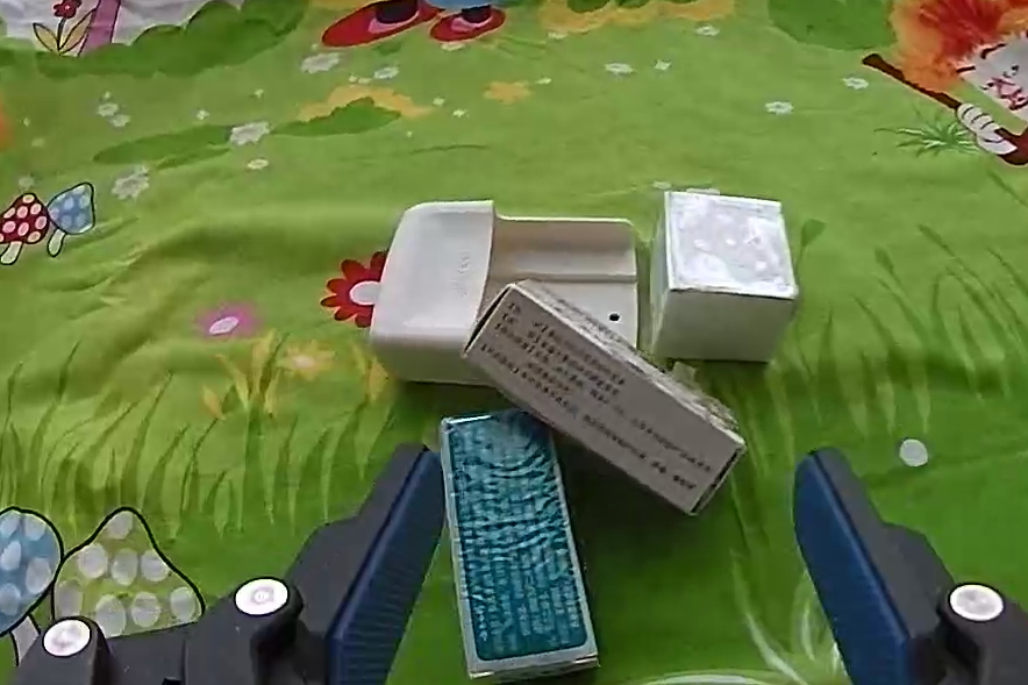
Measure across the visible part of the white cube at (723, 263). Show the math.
Actual size ≈ 5.1 cm
Opposite edges: (721, 359), (726, 197)
Size in pixels = √((726 - 721)² + (359 - 197)²) = 162 px
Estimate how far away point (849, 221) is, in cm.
27.3
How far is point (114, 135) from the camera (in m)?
0.291
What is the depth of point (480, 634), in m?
0.152
